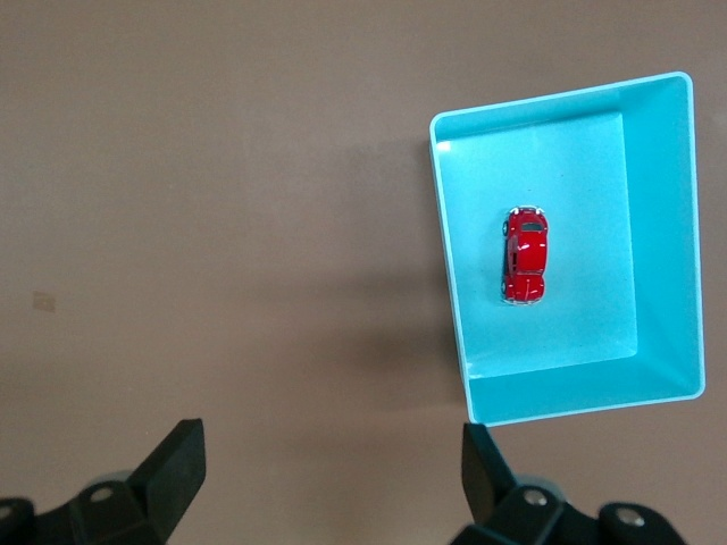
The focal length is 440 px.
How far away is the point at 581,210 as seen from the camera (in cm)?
51.7

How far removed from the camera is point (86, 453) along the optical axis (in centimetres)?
59.4

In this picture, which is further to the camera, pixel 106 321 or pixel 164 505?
pixel 106 321

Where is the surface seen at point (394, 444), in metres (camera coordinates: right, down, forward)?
(0.037, 0.223, 0.573)

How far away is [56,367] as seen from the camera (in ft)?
1.889

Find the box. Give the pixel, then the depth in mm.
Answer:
(659, 251), 471 mm

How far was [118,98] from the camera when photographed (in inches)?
20.44

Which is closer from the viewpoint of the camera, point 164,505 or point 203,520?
point 164,505

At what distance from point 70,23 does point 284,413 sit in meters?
0.535

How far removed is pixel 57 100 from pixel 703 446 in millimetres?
910

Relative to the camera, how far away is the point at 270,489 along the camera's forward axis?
59.1 centimetres

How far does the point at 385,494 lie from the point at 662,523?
547 millimetres

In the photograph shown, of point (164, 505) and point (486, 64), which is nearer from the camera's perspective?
point (164, 505)

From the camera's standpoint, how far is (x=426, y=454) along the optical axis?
0.574 m

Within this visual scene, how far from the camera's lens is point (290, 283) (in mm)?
545

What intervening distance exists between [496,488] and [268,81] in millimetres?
507

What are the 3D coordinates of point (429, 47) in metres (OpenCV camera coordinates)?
(0.072, -0.258, 0.497)

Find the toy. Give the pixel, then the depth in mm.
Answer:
[526,258], 490 mm

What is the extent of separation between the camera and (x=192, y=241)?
54.2 cm
